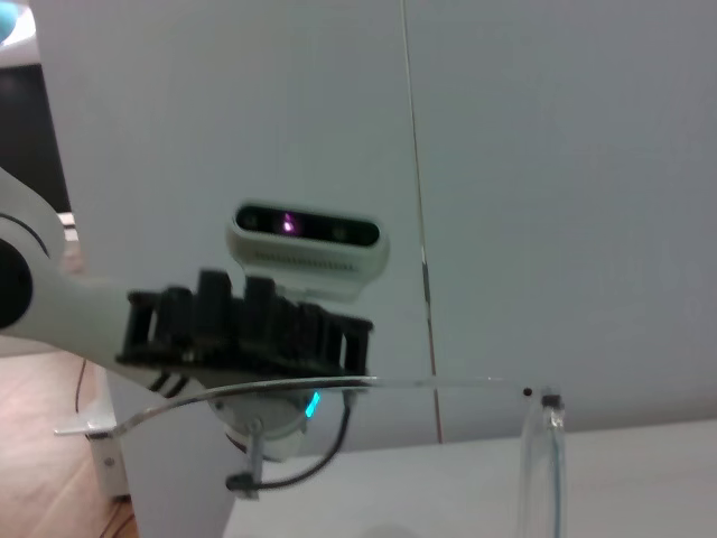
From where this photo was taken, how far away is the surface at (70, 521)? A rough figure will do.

183 centimeters

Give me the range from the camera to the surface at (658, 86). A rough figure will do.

75 centimeters

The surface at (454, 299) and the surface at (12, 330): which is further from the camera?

The surface at (454, 299)

